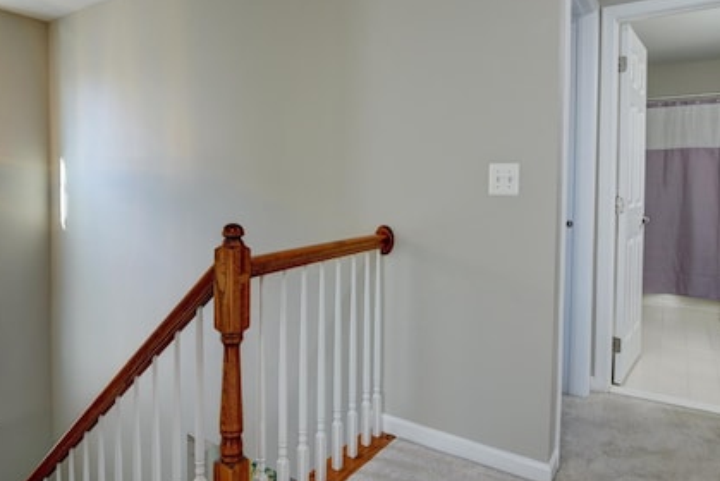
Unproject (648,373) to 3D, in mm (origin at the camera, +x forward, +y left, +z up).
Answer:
(3185, -1645, -748)

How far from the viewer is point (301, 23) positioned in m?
2.44

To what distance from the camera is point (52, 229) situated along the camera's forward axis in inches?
152

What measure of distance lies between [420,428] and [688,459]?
1036mm

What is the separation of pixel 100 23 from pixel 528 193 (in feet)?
10.3

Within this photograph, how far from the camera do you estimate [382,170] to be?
2245 millimetres

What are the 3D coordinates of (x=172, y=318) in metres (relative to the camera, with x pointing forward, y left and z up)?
(1.55, 0.58, -0.24)

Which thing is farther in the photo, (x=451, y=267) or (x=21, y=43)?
(x=21, y=43)

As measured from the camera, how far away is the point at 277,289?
2682 mm

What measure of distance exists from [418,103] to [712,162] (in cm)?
410

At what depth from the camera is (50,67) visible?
12.2ft

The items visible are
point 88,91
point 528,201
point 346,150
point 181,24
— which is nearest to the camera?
point 528,201

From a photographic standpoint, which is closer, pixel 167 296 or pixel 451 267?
pixel 451 267

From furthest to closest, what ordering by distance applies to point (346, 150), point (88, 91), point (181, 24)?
point (88, 91) → point (181, 24) → point (346, 150)

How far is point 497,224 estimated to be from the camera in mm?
2010

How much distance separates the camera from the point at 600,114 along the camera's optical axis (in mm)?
2736

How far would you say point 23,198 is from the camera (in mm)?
3694

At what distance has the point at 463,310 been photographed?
83.0 inches

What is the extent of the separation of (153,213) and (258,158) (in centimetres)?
98

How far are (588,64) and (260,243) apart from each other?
6.35 ft

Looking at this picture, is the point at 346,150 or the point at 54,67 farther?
the point at 54,67

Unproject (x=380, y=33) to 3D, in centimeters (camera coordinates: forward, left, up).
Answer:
(219, -9, 91)

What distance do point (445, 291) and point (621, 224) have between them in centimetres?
133
